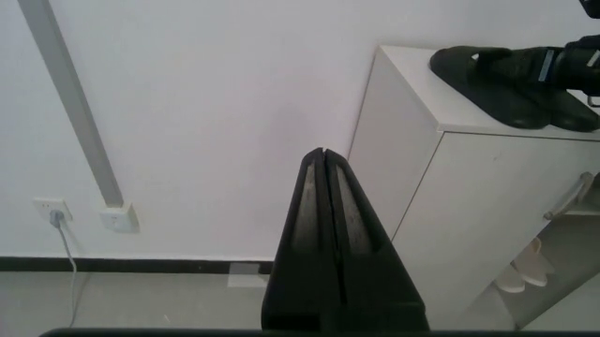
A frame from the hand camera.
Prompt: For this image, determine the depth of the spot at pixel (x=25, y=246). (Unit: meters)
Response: I'd estimate 0.929 m.

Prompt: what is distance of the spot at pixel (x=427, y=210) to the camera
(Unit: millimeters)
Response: It's 478 mm away.

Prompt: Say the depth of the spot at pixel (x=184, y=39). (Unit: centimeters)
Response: It's about 59.2 cm away.

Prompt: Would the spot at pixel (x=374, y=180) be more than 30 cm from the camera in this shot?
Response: Yes

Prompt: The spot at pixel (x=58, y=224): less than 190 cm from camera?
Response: Yes

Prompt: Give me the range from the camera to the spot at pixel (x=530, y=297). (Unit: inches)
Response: It's 33.2 in away.

